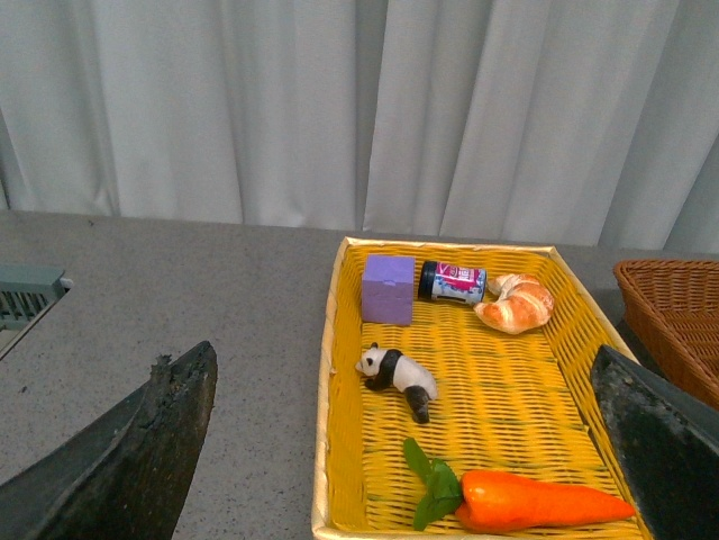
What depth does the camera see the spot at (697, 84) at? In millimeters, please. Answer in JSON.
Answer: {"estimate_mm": 617}
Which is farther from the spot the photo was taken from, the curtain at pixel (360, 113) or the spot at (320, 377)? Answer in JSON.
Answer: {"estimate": "curtain at pixel (360, 113)"}
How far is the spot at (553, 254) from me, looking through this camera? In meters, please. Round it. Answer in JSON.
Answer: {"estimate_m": 0.58}
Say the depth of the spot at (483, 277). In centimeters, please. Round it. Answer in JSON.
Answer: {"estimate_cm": 54}
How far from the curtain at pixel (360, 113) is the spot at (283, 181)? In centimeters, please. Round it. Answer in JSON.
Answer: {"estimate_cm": 16}
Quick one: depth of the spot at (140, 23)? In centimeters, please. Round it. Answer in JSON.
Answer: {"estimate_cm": 58}
